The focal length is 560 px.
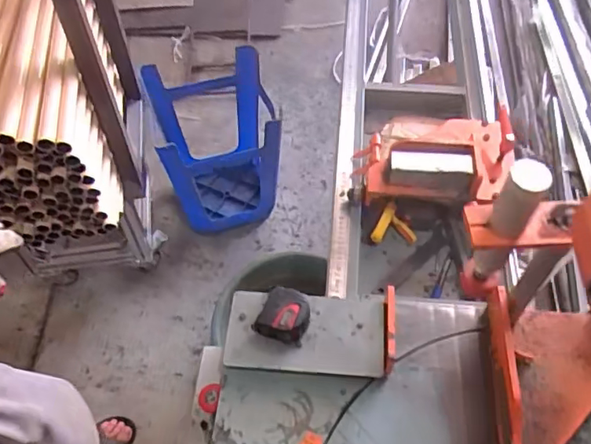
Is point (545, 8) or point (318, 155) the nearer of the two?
point (318, 155)

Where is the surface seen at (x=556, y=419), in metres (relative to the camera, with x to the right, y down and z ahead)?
(0.311, 0.235, 0.666)

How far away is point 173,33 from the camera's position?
2.058m

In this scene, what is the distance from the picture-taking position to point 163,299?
1547 millimetres

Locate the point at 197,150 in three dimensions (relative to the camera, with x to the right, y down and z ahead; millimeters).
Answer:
(-325, -236, 1842)

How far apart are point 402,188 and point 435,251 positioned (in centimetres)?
13.7

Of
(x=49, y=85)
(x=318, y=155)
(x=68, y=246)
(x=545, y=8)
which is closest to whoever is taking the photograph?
(x=49, y=85)

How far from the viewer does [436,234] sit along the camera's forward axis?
959 millimetres

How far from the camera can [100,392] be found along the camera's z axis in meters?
1.402

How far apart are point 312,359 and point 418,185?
0.341 metres

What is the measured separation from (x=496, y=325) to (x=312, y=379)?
245 mm

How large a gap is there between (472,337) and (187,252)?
105.2 centimetres

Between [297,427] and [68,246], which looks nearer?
[297,427]

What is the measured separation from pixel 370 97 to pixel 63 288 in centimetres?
99.4

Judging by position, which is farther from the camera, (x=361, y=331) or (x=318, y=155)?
(x=318, y=155)

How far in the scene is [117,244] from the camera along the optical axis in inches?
56.40

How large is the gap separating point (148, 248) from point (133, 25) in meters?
1.070

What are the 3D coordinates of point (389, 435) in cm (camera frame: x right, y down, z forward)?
(11.3, 25.6, 67.0)

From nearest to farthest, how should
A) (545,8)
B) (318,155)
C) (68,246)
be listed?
(68,246) → (318,155) → (545,8)

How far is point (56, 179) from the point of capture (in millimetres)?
971

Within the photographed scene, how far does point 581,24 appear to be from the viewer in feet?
6.203

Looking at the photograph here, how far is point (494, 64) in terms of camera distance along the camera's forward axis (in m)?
2.024

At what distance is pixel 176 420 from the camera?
1351 mm
